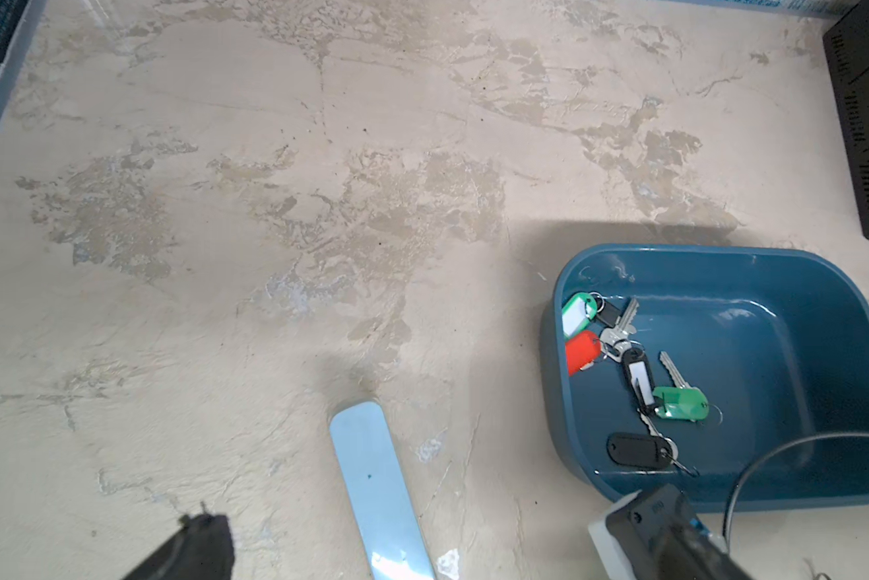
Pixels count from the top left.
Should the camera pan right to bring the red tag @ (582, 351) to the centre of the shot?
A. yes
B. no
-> A
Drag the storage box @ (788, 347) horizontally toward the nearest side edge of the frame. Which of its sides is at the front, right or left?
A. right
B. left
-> A
